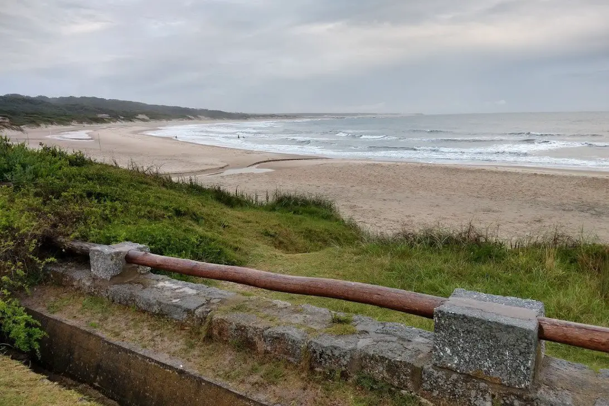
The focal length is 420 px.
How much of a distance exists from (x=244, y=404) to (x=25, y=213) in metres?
3.43

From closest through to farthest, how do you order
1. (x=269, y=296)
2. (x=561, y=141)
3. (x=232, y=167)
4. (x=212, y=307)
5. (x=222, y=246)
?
(x=212, y=307), (x=269, y=296), (x=222, y=246), (x=232, y=167), (x=561, y=141)

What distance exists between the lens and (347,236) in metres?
8.04

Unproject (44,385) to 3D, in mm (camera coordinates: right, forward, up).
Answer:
(-1808, 2896, -1268)

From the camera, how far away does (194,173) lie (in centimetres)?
1748

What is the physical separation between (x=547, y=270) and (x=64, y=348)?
5.33m

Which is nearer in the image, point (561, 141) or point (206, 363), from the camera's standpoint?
point (206, 363)

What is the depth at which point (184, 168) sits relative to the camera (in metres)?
18.9

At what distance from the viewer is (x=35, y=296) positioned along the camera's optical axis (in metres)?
4.00

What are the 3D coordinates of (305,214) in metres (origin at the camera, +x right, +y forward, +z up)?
(0.01, 9.32, -0.27)

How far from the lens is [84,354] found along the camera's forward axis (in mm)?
3449

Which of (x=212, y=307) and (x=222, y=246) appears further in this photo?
(x=222, y=246)

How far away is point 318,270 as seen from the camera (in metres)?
5.49

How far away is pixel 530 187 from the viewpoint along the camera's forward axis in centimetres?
1512

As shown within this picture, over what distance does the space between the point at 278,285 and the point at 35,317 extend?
91.3 inches

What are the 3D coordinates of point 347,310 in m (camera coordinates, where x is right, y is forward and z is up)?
(0.43, 4.20, -1.08)

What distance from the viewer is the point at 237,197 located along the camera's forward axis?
32.4ft

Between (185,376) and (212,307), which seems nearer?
(185,376)

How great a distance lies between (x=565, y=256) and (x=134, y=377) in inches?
226

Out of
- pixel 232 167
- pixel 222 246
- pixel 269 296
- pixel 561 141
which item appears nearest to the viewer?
pixel 269 296

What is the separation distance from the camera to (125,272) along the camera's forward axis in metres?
4.07

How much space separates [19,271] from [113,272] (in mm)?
789

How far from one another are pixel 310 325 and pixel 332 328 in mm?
180
